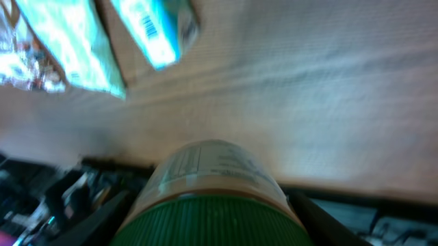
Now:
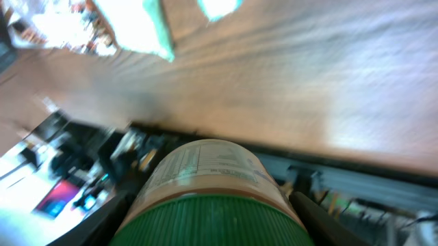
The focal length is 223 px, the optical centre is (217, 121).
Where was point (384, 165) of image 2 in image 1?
[325, 189]
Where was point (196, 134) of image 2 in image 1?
[152, 168]
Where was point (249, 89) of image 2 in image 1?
[200, 125]
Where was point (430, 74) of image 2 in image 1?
[343, 112]
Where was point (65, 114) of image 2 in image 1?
[2, 151]
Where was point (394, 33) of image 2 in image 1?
[312, 80]
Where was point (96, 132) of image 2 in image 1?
[41, 170]
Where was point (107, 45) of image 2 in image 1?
[55, 82]
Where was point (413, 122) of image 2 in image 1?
[339, 151]
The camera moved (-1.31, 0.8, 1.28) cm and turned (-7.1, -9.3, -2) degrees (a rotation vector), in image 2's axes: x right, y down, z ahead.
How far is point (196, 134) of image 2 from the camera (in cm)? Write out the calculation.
In image 1: (152, 168)
Lens distortion: small
With the camera's turn undone = (152, 168) rotated by (7.1, 9.3, 2) degrees = (190, 137)
Parallax in x = 190 - 196 = -6 px, too small to triangulate
Depth ≈ 42.4 cm
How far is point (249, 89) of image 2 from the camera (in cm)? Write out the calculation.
In image 1: (200, 125)
Lens distortion: small
With the camera's turn undone = (200, 125) rotated by (7.1, 9.3, 2) degrees = (237, 97)
Parallax in x = 237 - 249 = -12 px
Pixels from centre = 237 - 217 = 20 px
Depth = (focal length × move right - pixels from centre × move ahead) / parallax = (223 × (-1.31) - 20 × 1.28) / (-12) = (-292.13 - 25.6) / (-12) = -317.73 / (-12) = 26.5 cm
